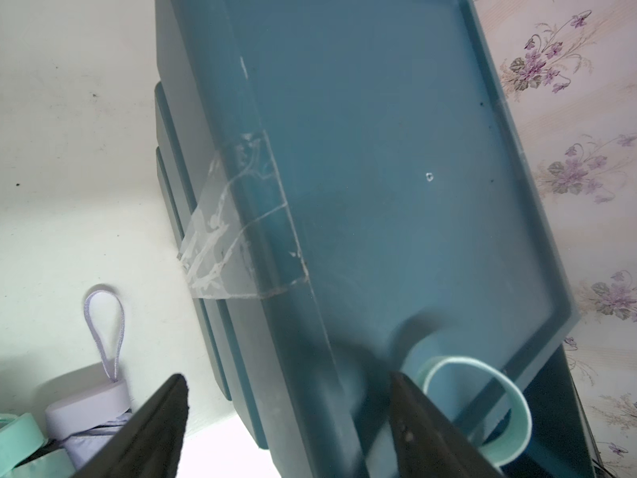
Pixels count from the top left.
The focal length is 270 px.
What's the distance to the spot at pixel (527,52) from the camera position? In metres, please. 0.581 metres
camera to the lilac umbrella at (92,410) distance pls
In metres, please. 0.196 metres
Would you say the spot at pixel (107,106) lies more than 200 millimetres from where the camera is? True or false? true
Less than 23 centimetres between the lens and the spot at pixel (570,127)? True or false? false
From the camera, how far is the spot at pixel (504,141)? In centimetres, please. 17.8 centimetres
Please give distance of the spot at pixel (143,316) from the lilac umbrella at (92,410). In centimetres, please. 7.5 centimetres
